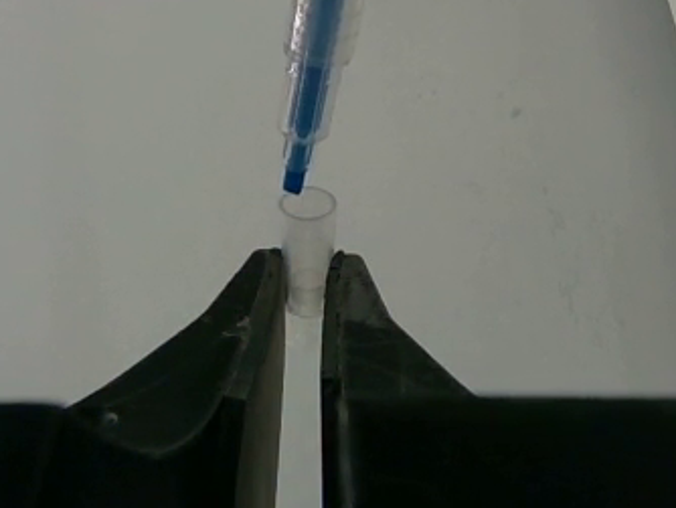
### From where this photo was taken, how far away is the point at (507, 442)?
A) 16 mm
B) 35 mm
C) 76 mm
B

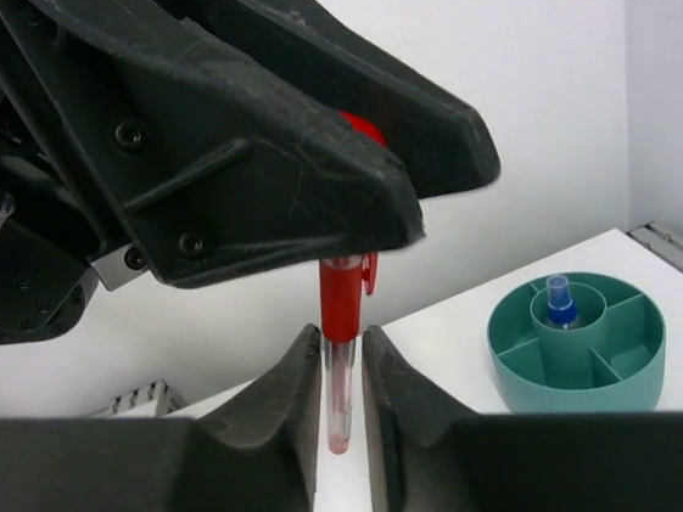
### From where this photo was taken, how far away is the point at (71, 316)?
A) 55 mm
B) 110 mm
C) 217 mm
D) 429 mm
C

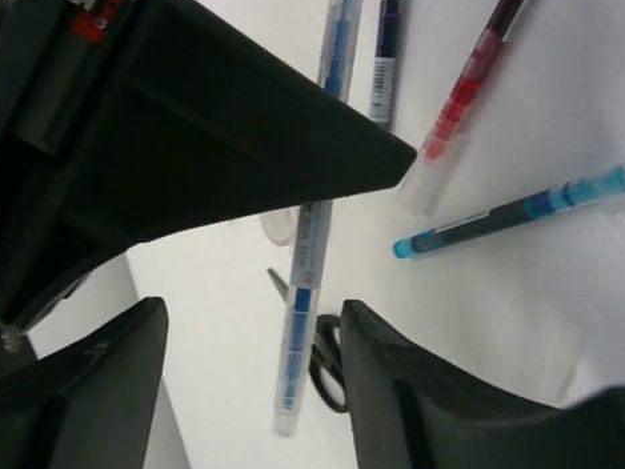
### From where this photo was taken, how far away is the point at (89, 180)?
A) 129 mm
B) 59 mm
A

